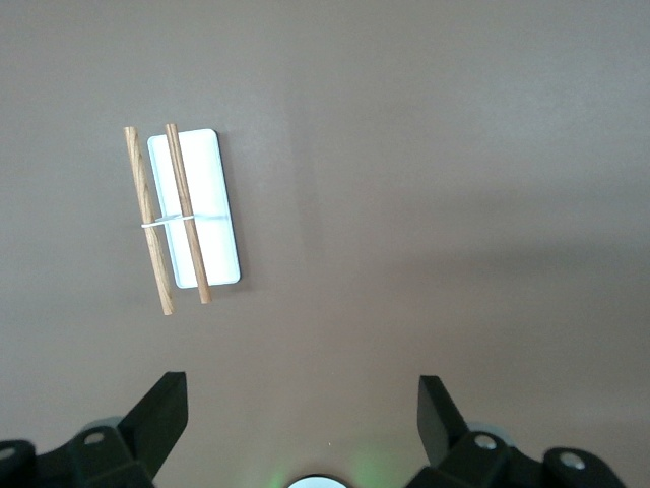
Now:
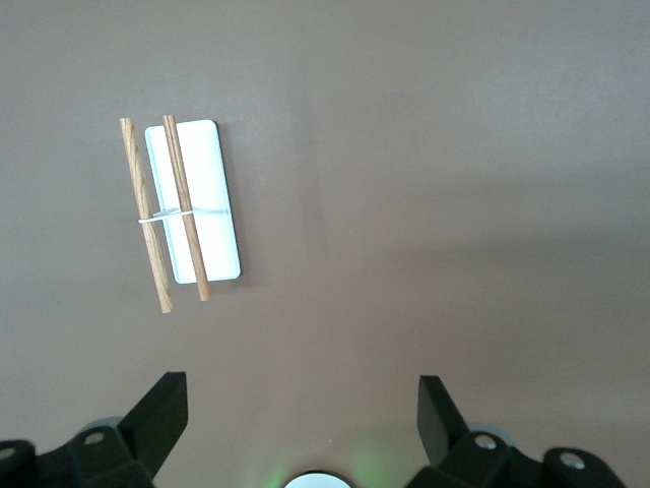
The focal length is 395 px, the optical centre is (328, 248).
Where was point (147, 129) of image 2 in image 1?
[150, 138]
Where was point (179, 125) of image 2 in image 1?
[181, 134]
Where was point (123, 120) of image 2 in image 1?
[127, 129]
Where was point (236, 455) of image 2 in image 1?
[236, 459]
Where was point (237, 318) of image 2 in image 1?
[237, 322]
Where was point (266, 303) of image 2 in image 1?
[265, 306]
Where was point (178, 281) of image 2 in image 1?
[179, 285]
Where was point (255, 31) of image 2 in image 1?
[254, 43]
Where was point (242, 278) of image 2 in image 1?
[241, 282]
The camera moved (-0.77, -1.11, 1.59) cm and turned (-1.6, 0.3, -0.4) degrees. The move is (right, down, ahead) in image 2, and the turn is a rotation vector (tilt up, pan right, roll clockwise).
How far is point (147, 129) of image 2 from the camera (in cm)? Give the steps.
Same point in image 1: (150, 138)
Lens distortion: small
Without the rotation = (150, 138) rotated by (1.6, -0.3, 0.4) degrees = (147, 124)
Disparity in y = 124 - 129 = -5 px, too small to triangulate
Estimated depth: about 57.4 cm
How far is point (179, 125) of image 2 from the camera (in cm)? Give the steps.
Same point in image 1: (181, 134)
Lens distortion: small
Without the rotation = (181, 134) rotated by (1.6, -0.3, 0.4) degrees = (178, 121)
Disparity in y = 121 - 125 = -4 px, too small to triangulate
Estimated depth: about 56.9 cm
